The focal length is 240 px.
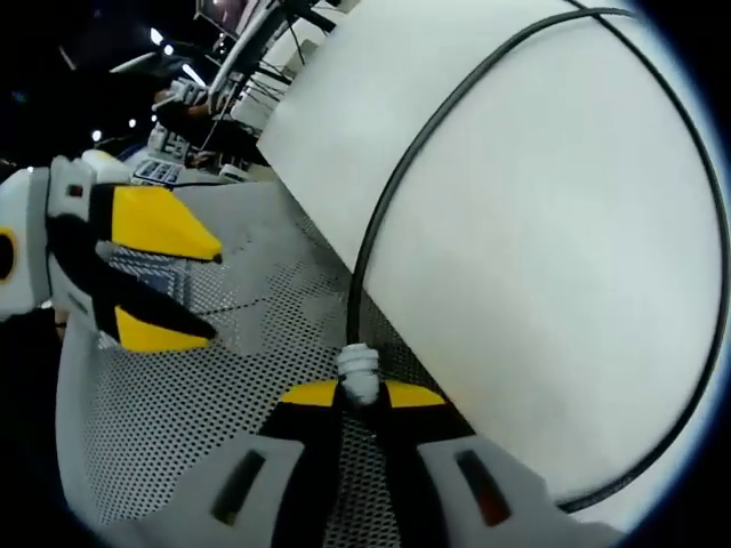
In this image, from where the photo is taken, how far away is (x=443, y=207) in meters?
0.11

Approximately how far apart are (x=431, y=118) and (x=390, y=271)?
9.3 cm

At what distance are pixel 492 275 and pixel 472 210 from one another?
0.104 feet

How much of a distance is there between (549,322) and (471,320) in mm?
35

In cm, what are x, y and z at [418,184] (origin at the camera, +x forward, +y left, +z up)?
(12.3, -2.9, 5.0)

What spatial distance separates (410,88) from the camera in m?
0.14

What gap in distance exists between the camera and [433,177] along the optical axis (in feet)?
0.38

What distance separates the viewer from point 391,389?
0.10 meters

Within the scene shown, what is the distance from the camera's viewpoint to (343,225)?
0.16 metres

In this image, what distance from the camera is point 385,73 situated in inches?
6.24

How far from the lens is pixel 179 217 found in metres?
0.06

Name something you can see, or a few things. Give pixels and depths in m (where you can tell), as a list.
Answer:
- perforated mesh panel (171, 420)
- table (548, 297): 0.073 m
- black cable (377, 218)
- white cable gland (356, 368)

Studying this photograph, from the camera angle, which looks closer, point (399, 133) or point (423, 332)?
point (423, 332)

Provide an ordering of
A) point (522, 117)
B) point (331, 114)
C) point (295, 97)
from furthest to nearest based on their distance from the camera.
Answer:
1. point (295, 97)
2. point (331, 114)
3. point (522, 117)

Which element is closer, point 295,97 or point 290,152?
point 290,152

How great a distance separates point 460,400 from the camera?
0.09 meters

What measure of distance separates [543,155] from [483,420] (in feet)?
0.39

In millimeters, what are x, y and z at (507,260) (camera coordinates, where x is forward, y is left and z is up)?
(87, -58, 6)
